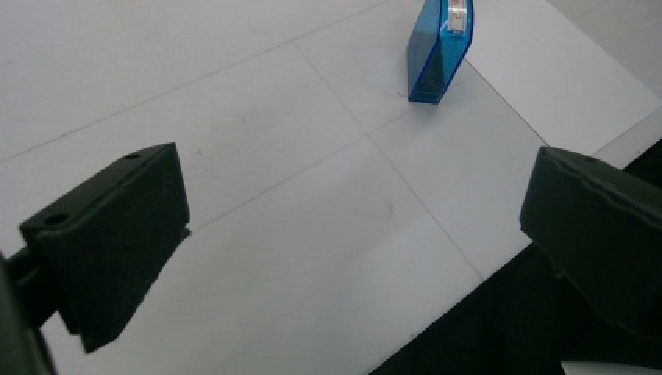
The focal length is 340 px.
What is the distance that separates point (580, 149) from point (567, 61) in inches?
3.05

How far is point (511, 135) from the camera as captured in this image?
219 millimetres

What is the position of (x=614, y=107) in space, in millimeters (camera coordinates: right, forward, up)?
(201, 236, 56)

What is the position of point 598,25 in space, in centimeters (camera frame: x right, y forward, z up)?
(21.7, 27.1, 13.0)

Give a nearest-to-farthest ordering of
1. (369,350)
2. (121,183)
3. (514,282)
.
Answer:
(121,183)
(369,350)
(514,282)

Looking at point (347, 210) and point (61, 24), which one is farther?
point (61, 24)

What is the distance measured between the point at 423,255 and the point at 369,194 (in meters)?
0.044

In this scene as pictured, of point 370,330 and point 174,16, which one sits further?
point 174,16

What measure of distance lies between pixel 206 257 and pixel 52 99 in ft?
0.454

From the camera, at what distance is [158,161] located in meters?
0.078

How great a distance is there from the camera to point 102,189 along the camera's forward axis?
0.213 ft

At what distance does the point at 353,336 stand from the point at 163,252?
110 millimetres

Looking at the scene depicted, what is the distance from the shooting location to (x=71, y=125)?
0.631 feet

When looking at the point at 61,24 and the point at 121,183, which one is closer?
the point at 121,183

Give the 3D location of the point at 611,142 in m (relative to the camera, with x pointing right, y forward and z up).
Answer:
(0.188, 0.224, 0.029)

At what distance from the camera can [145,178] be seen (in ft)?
0.240

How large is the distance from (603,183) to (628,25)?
309mm

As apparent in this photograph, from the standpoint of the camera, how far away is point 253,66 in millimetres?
224

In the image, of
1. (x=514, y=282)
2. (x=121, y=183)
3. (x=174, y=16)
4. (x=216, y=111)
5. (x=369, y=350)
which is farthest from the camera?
(x=174, y=16)

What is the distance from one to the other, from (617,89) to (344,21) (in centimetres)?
20.5

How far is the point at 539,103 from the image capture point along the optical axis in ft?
0.759

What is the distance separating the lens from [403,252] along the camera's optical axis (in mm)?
180

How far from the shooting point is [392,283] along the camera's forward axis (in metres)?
0.172
